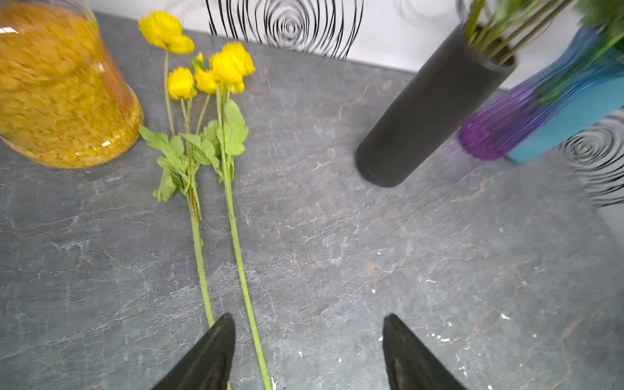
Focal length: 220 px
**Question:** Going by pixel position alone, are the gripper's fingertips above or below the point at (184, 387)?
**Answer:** In the photo, the gripper's fingertips are above the point at (184, 387).

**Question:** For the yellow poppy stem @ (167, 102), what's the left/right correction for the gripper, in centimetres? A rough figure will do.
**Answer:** Maybe 21 centimetres left.

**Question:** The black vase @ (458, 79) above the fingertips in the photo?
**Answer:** Yes.

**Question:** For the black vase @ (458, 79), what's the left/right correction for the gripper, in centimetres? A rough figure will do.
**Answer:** Maybe 15 centimetres right.

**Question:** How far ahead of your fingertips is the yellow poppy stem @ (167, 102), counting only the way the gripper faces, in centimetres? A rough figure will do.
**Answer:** Approximately 28 centimetres.

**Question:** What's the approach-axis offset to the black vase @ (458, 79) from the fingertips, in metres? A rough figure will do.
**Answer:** Around 0.18 metres to go.

